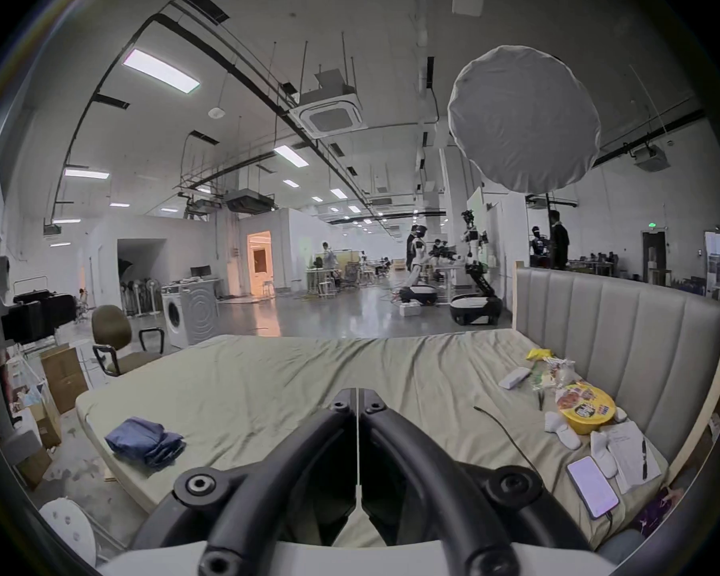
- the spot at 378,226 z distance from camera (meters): 7.13
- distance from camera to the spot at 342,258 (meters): 7.00
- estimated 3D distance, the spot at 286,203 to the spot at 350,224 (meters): 2.52
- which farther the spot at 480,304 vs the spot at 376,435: spot at 480,304
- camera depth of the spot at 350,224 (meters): 7.35
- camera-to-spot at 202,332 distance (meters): 2.44
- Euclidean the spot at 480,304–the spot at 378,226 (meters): 5.09
